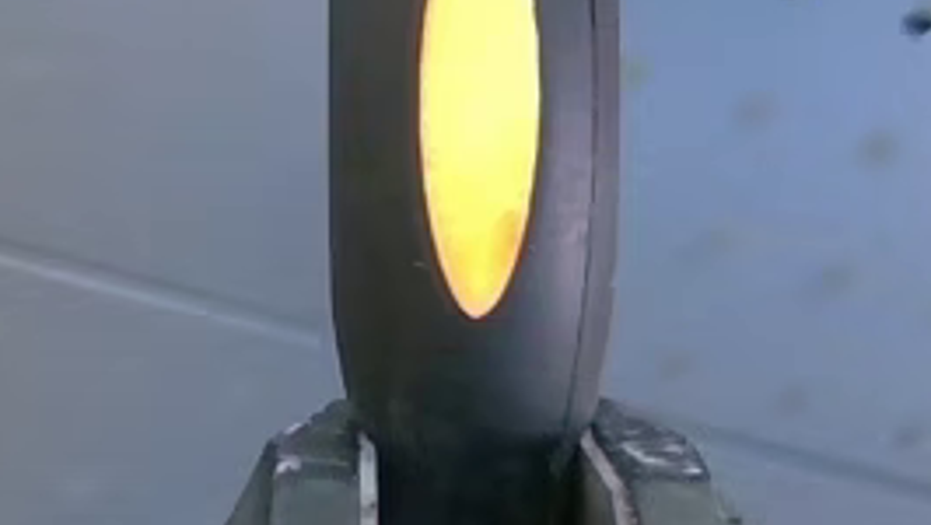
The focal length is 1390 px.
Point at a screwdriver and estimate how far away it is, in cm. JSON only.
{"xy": [470, 236], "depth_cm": 10.8}
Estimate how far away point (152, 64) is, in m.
0.236
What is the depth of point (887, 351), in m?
0.257
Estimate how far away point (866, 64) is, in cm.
24.7
